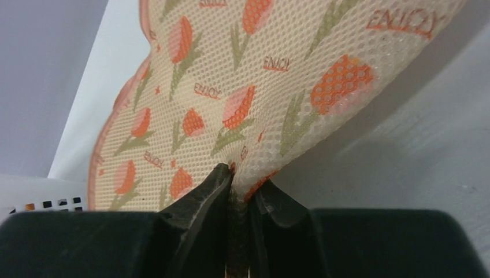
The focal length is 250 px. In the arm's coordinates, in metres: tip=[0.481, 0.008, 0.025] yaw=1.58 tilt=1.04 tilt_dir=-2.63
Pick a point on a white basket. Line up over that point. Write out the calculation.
White basket: pixel (29, 194)
Spot straight below the gripper: (254, 166)
Gap right in the picture ≈ -0.212 m
Gap up in the picture ≈ -0.038 m
Picture right, in the arm's axes = (cos(yaw), sin(yaw)) = (cos(1.58), sin(1.58)) = (-0.009, 1.000)
Picture up, in the arm's axes = (-sin(yaw), cos(yaw)) = (-1.000, -0.009)
Move = gap right × picture right + gap up × picture up = -0.212 × (-0.009, 1.000) + (-0.038) × (-1.000, -0.009) = (0.040, -0.212) m
Goal = tip + move = (0.481, 0.008) + (0.040, -0.212) = (0.521, -0.204) m
Distance to move = √(0.040² + (-0.212)²) = 0.216 m
Lined up before moving (within 0.02 m)? 0.216 ≥ 0.02, so no
